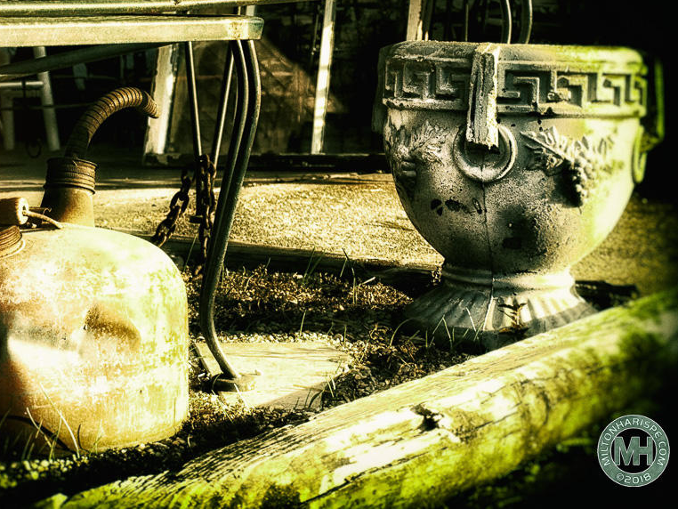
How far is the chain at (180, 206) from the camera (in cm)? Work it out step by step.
Endpoints: (206, 155), (162, 247)
Real span ≈ 17.5 cm
Apparent span = √((206 - 162)² + (247 - 155)²) = 102 px
Focal length ≈ 1540 px
Depth = focal length × real span / apparent span = 1540 × 17.5 / 102 = 264.2 cm
